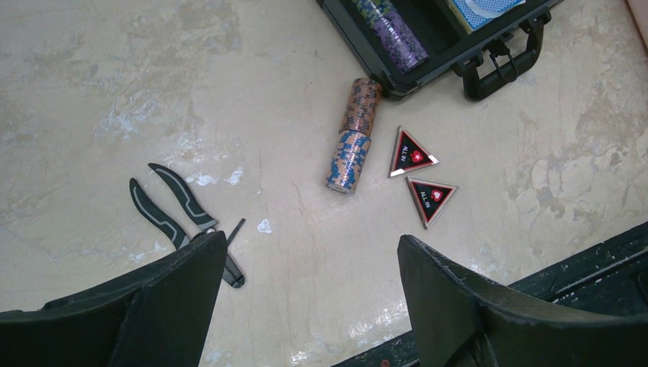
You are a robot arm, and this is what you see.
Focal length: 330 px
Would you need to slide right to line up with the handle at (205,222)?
No
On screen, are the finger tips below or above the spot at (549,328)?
Above
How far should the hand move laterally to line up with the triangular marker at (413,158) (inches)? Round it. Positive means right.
5
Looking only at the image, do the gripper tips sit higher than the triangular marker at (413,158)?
No
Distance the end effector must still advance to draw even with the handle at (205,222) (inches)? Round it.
6
